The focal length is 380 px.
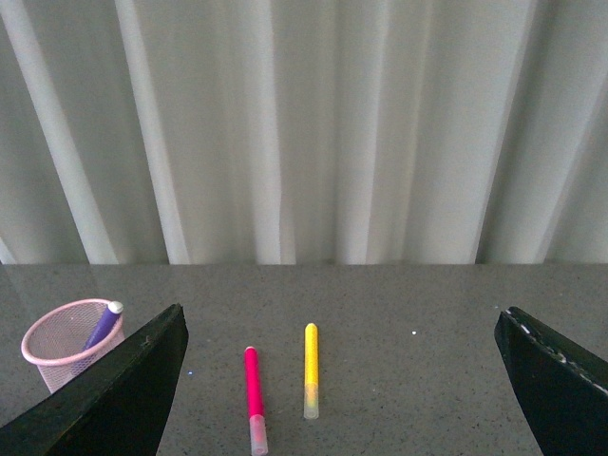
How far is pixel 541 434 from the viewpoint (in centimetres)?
8.3

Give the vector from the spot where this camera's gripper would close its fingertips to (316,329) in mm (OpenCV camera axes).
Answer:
(8, 103, 393)

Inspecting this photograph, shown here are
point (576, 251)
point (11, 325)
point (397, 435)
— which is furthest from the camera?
point (576, 251)

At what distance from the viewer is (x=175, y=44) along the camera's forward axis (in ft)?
1.617

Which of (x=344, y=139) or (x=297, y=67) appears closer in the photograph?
(x=297, y=67)

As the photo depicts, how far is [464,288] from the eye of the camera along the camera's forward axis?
0.587 metres

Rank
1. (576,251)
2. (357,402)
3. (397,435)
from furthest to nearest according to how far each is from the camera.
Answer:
(576,251)
(357,402)
(397,435)

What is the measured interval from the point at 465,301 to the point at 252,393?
338 mm

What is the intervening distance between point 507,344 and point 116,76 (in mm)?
610

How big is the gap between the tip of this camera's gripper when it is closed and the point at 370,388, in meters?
0.365

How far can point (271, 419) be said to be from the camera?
393 mm

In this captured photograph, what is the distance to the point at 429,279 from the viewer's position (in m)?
0.606

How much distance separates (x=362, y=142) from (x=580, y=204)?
38.9 centimetres

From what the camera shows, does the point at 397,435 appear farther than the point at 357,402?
No

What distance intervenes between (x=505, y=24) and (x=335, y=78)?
219 millimetres

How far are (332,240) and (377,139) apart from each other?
20.7cm

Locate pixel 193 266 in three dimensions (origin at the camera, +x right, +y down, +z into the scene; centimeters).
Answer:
(-19.2, 5.8, 65.3)

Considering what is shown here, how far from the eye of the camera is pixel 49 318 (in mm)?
391

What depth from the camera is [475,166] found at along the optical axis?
0.558 metres

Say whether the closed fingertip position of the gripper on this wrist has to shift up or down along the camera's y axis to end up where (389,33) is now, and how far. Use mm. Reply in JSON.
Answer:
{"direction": "up", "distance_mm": 277}

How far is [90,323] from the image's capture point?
412 millimetres

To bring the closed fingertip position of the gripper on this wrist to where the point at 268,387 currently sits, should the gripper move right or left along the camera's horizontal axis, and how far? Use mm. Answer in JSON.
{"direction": "left", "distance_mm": 49}

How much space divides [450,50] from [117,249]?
0.608m

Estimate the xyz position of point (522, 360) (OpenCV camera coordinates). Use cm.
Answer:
(5.1, 3.0, 8.8)

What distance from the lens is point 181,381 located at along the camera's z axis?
43.8 centimetres

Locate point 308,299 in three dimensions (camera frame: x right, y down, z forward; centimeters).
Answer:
(0.6, 10.0, 56.6)
